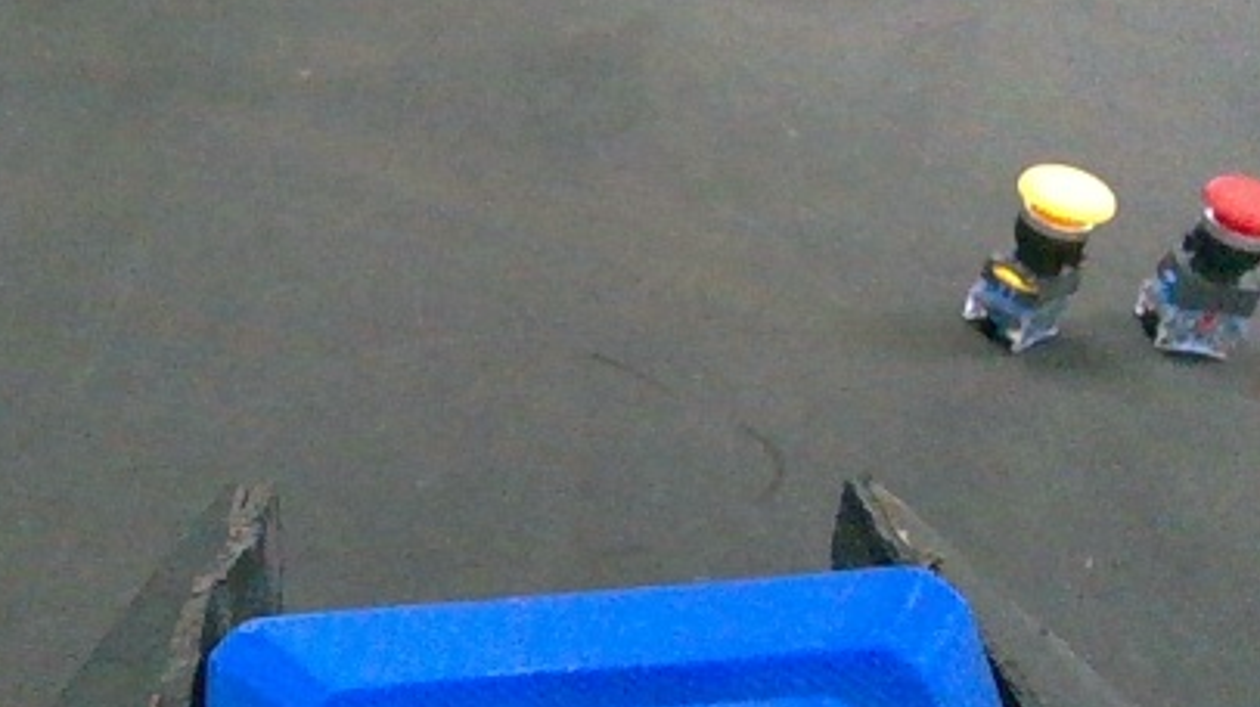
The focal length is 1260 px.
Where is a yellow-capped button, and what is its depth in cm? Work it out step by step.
Location: (1062, 196)
Edges: (1023, 177), (1106, 218)
Apparent span = √((1106 - 1023)² + (218 - 177)²) = 93 px
Real span ≈ 3.7 cm
Distance from the camera = focal length × real span / apparent span = 1260 × 3.7 / 93 = 50.1 cm
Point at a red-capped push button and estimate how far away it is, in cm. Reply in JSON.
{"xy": [1242, 206], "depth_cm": 53.6}
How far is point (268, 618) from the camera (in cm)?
7.9
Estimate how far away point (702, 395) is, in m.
0.528
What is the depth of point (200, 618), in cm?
8.1
